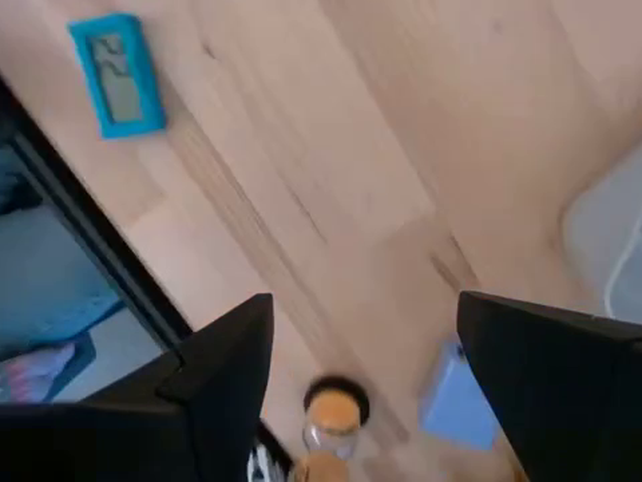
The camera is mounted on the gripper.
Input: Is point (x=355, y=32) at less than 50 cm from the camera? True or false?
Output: True
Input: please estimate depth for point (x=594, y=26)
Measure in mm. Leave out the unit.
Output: 202
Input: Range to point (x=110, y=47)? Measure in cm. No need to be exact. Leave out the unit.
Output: 24
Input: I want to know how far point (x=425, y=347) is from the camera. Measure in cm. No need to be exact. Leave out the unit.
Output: 28
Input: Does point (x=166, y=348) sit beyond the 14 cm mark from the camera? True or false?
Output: True
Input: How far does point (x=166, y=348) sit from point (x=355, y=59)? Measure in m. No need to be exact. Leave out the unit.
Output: 0.23
